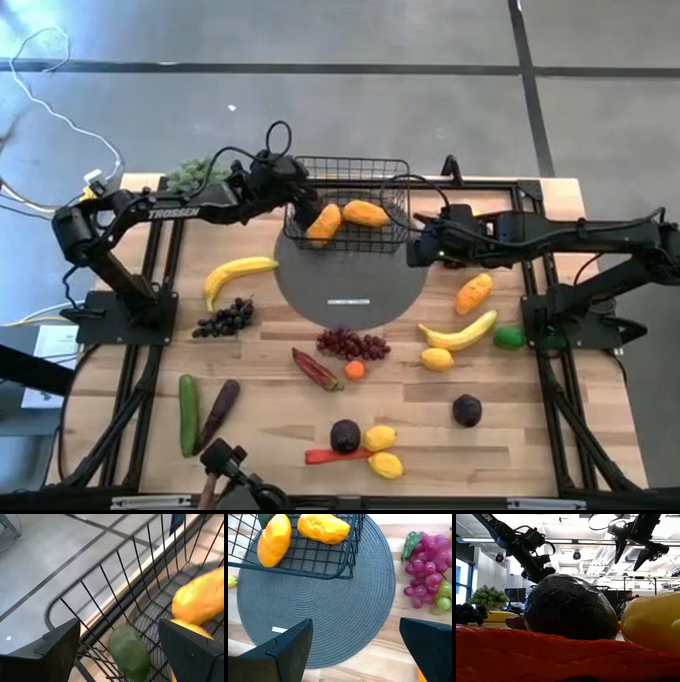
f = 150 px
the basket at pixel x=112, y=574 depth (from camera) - 150.9 cm
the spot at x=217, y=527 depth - 33.4 cm
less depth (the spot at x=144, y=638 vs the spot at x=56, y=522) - The spot at x=144, y=638
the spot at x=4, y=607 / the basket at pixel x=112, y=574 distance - 120.6 cm
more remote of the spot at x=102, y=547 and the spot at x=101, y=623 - The spot at x=102, y=547
